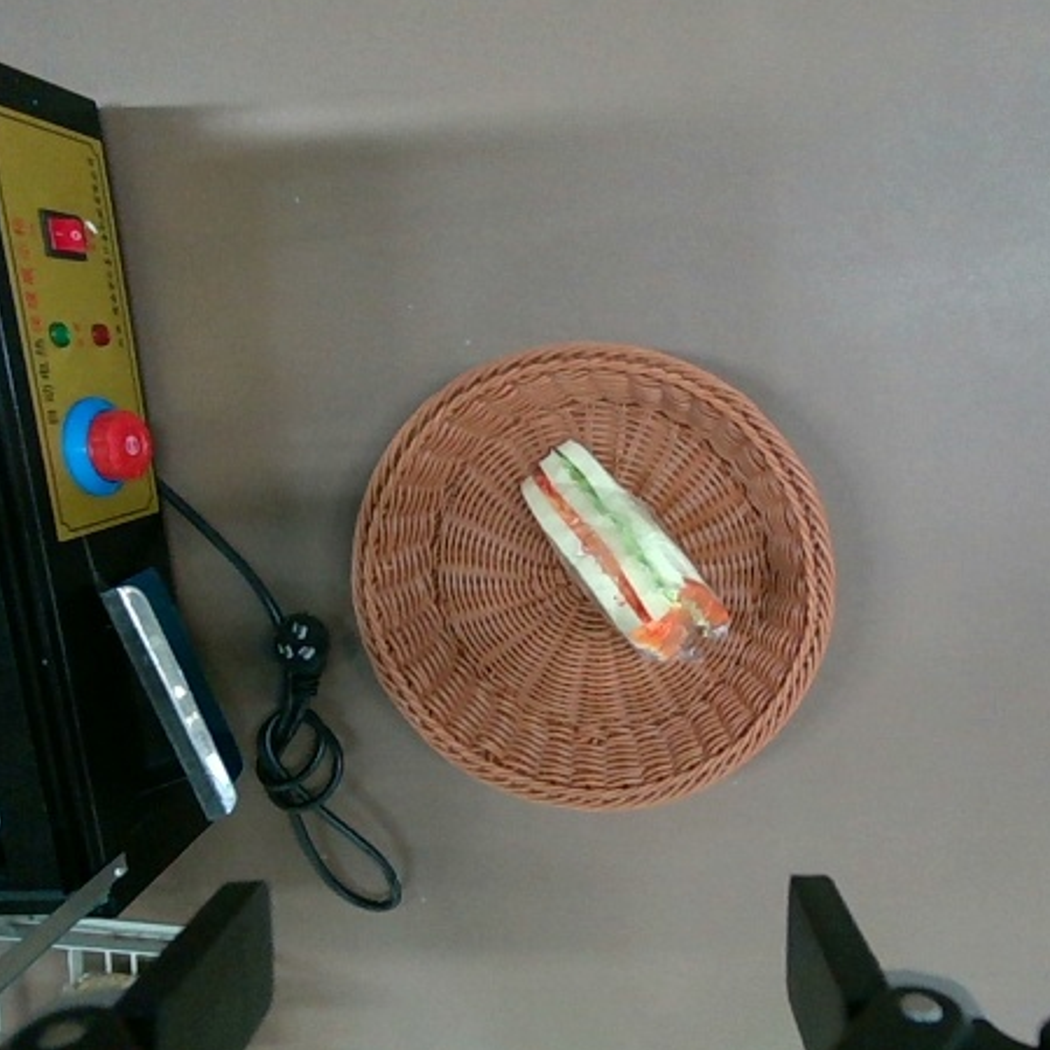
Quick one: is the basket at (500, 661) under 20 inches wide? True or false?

true

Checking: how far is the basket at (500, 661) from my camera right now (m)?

about 0.60 meters

